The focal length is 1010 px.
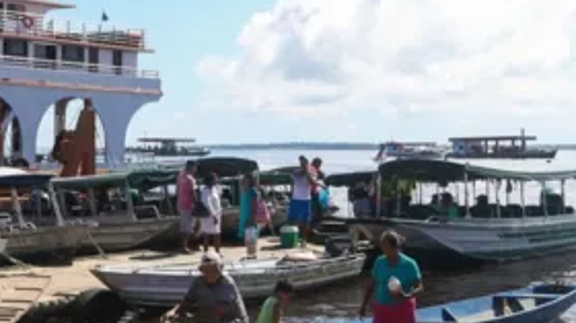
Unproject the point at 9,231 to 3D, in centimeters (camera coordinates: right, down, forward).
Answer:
(-614, 154, 2240)

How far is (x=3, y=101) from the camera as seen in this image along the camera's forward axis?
35075 mm

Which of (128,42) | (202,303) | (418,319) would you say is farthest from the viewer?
(128,42)

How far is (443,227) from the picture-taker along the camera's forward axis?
83.8ft

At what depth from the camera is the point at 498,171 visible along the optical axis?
83.2ft

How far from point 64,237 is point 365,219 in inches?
290

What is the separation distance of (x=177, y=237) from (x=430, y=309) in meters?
11.2

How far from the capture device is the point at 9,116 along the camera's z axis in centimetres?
3656

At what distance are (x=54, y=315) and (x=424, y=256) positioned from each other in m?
11.5

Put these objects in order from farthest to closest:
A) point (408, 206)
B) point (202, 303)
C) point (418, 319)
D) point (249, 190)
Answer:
point (408, 206) > point (249, 190) > point (418, 319) > point (202, 303)

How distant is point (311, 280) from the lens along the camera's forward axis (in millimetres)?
20870

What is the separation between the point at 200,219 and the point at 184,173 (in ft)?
3.92

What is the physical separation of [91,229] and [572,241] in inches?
592

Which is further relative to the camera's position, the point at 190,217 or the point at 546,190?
the point at 546,190

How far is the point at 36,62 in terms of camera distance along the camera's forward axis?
116 feet

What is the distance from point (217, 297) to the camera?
10.5 meters

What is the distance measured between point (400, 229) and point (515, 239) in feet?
15.0

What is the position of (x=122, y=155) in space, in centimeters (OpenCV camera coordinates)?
(-625, -24, 3823)

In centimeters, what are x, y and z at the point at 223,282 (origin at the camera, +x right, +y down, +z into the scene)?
(-68, 127, 1061)

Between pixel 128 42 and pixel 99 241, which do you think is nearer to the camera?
pixel 99 241

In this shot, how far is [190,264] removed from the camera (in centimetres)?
1987

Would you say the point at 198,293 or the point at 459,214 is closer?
the point at 198,293

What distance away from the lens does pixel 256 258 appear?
69.5 feet
